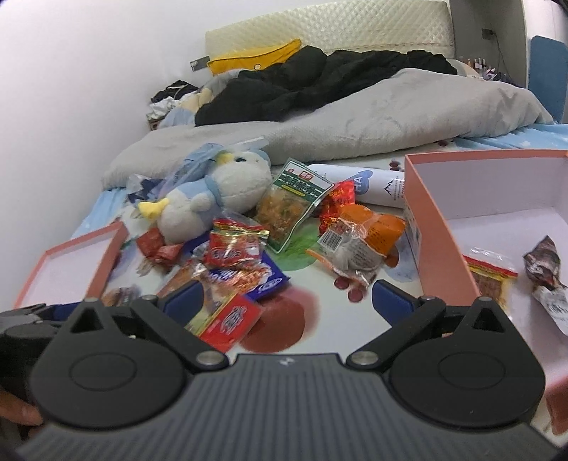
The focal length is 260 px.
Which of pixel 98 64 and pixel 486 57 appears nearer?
pixel 98 64

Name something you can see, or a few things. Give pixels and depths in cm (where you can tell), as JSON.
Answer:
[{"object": "clear-red packet", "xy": [488, 279]}, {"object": "pink box", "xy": [440, 227], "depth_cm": 20.4}, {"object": "white bottle", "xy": [365, 184], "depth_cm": 40.1}, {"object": "dark packet", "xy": [545, 269]}, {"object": "red packet", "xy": [231, 319], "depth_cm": 28.8}]

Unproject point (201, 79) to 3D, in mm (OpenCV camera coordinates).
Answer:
(-710, -1133, 1823)

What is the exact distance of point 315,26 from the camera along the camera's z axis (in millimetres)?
1440

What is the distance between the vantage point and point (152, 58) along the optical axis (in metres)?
1.578

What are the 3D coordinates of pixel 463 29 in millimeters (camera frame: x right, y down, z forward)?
(1299, -1428, 1232)

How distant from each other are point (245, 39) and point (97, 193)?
1.408 metres

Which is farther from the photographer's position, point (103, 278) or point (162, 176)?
point (162, 176)

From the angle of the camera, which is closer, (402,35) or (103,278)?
(103,278)

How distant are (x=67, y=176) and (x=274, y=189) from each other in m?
1.212

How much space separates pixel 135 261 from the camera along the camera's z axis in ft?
1.445

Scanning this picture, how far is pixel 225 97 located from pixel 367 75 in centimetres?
44.5

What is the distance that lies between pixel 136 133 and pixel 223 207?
1520 mm

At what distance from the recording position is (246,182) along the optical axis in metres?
0.428

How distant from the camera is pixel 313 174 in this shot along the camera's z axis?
43.2cm

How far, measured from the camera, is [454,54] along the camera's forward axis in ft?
4.524

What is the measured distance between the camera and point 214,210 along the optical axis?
42.1 centimetres

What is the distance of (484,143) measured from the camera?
500 mm
